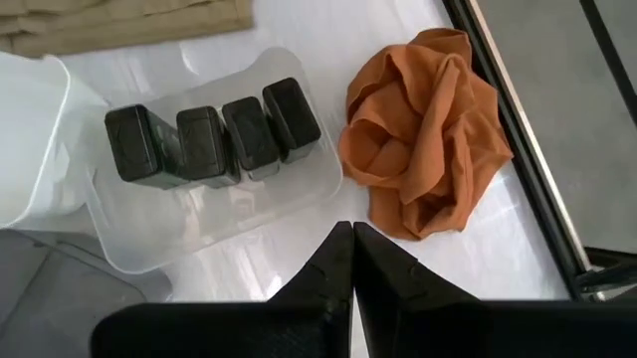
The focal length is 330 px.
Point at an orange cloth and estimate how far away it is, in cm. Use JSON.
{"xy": [423, 129], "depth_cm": 30.2}
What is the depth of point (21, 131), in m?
0.305
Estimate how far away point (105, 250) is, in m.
0.242
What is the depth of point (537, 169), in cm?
38.2
